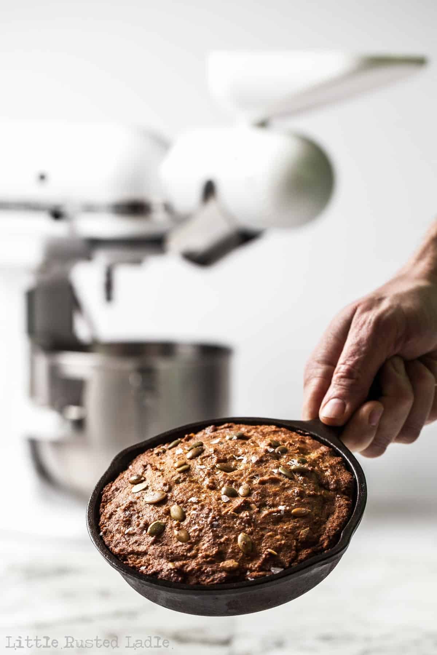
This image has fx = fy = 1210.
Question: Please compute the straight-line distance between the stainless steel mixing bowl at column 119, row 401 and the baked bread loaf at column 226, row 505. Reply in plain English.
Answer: The baked bread loaf at column 226, row 505 lies at a distance from the stainless steel mixing bowl at column 119, row 401 of about 545 mm.

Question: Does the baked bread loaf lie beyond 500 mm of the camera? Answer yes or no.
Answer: yes

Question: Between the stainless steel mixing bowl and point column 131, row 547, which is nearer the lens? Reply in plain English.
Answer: Of the stainless steel mixing bowl and point column 131, row 547, the one nearer the lens is point column 131, row 547.

